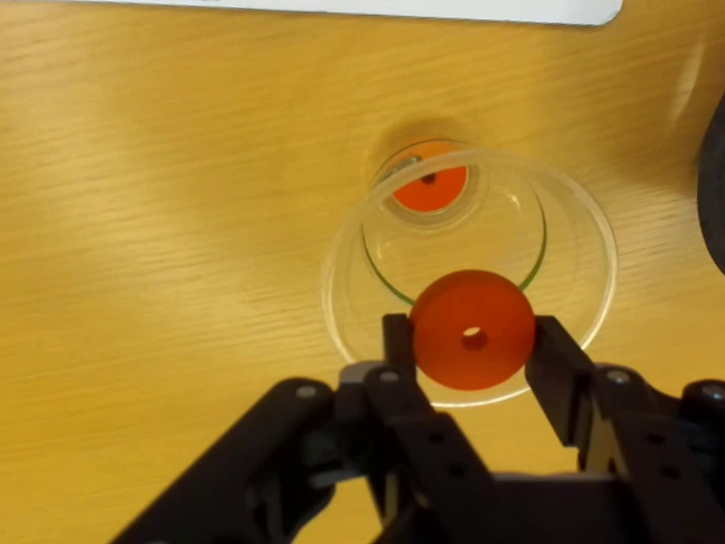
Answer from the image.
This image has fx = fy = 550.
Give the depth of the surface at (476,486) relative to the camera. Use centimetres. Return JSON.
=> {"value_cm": 8.4}
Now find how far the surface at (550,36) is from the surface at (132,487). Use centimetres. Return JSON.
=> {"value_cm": 37.5}
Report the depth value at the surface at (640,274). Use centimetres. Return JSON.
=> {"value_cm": 30.3}
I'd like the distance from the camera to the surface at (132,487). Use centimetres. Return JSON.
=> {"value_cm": 38.2}
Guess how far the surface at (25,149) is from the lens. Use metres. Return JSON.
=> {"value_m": 0.262}
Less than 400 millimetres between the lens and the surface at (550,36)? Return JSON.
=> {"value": true}
